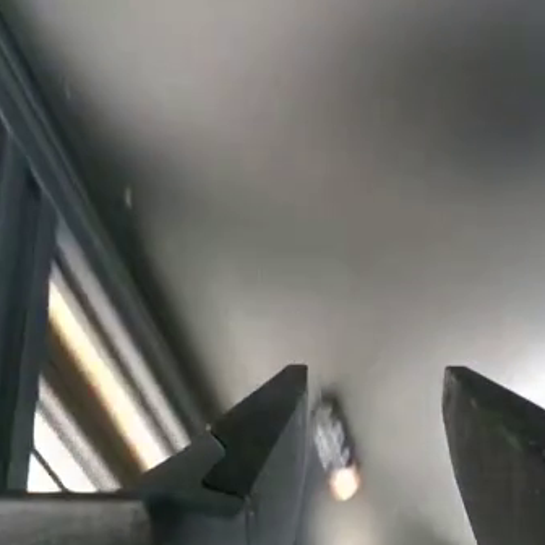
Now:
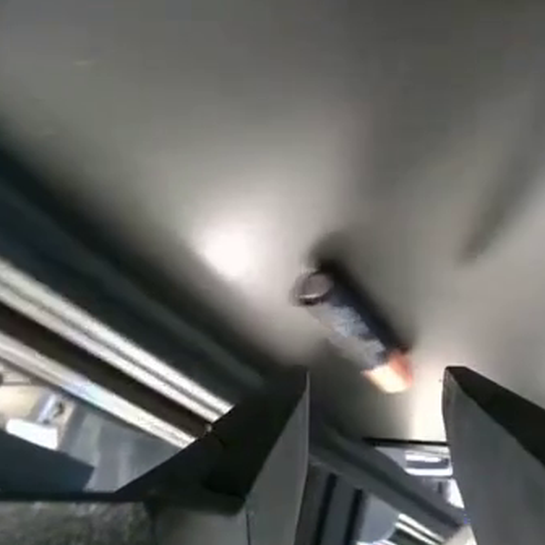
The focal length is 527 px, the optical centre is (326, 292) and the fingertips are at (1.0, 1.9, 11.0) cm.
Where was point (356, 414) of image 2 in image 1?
[304, 526]
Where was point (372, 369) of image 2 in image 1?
[341, 470]
